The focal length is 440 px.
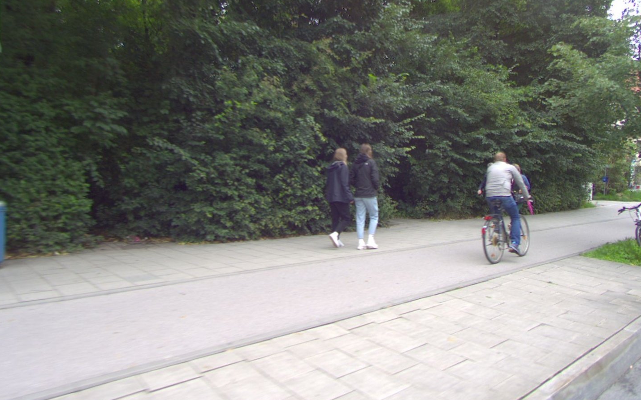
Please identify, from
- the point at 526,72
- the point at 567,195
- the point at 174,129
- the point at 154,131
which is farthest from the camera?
the point at 567,195

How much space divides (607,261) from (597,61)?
12.4 ft

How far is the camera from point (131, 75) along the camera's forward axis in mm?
8827

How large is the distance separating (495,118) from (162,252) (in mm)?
11218

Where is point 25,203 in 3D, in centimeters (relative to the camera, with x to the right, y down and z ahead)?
(-446, 5, 654)

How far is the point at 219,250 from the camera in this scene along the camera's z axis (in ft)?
23.8

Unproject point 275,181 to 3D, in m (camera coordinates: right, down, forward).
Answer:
(-0.91, -0.36, 8.89)

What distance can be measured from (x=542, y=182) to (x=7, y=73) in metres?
17.5

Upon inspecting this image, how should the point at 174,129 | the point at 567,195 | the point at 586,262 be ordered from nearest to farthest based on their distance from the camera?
1. the point at 586,262
2. the point at 174,129
3. the point at 567,195

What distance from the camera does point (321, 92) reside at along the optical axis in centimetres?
965

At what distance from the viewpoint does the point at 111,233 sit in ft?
27.1

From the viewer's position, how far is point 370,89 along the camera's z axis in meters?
9.82

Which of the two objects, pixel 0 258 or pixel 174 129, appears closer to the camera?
pixel 0 258

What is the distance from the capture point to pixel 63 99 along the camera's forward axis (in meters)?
7.03

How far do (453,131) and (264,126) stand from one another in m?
7.24

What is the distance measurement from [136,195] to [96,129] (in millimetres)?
1740

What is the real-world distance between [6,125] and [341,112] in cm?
594

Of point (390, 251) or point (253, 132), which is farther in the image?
point (253, 132)

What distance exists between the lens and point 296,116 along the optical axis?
9433 millimetres

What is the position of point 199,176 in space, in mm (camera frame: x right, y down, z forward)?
(-2209, -409, 8028)

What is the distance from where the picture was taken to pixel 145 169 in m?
8.14

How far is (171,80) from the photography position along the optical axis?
26.2 feet

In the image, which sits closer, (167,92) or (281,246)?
(281,246)
